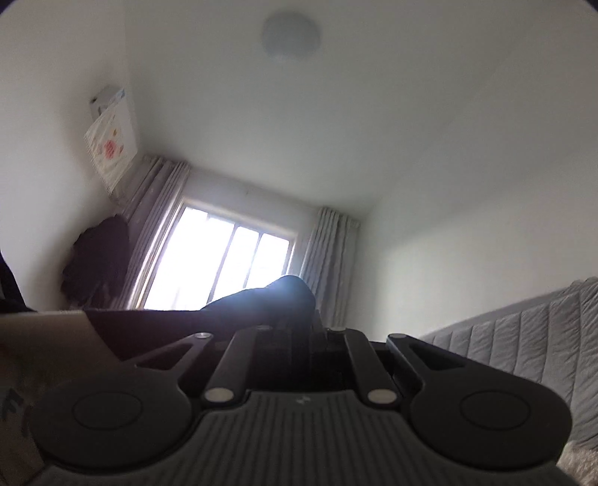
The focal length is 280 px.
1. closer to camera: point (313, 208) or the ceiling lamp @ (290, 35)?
ceiling lamp @ (290, 35)
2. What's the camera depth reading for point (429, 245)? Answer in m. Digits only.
1.78
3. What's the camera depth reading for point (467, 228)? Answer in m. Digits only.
1.42
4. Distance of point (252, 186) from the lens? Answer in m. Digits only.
3.22
